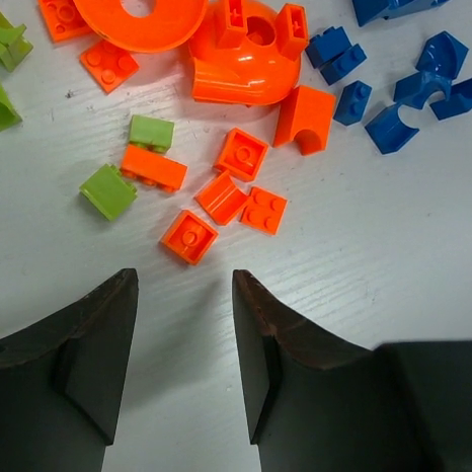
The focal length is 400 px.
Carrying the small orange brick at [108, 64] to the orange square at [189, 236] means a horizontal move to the right in the frame.
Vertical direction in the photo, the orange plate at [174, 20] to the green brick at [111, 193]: down.
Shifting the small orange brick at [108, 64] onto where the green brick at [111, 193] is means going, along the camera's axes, 0.00 metres right, 0.05 metres down and 0.01 metres back.
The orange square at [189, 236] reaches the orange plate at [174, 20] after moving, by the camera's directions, 0.01 metres left, 0.08 metres up and 0.01 metres back.
